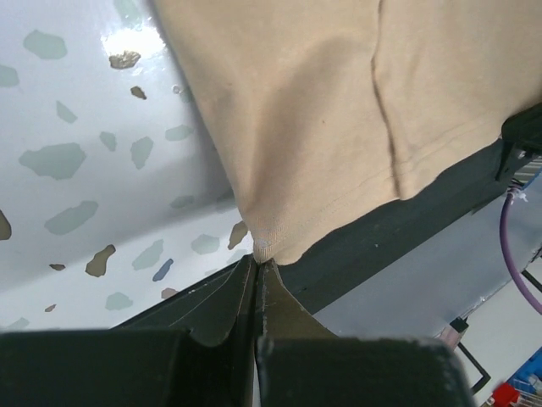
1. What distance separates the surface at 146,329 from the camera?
The distance from the camera to the surface at 146,329 is 33 mm.
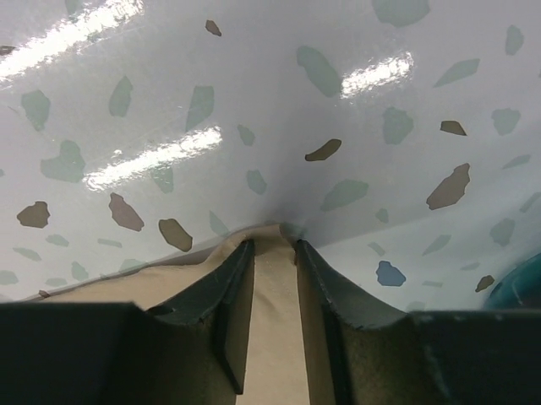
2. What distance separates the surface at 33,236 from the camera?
The distance from the camera to the surface at 33,236 is 151 mm.
